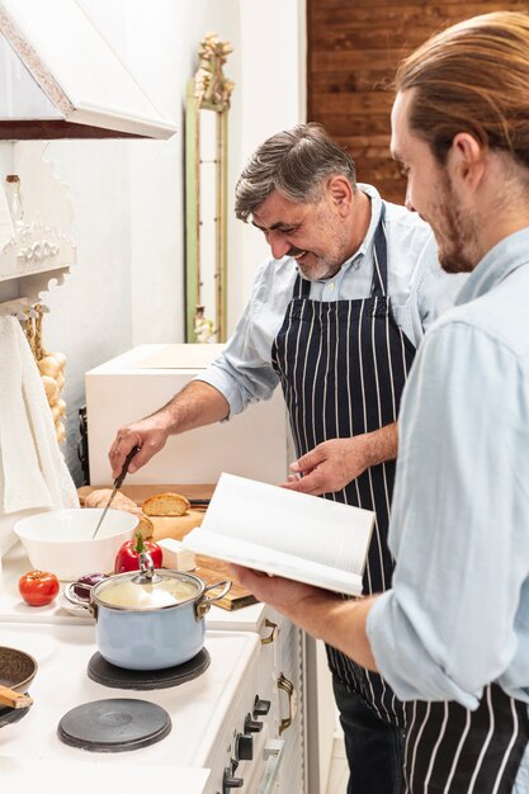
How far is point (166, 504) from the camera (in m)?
2.393
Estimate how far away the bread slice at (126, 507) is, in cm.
243.0
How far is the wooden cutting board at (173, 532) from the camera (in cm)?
231.6
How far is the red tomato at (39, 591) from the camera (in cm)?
190.5
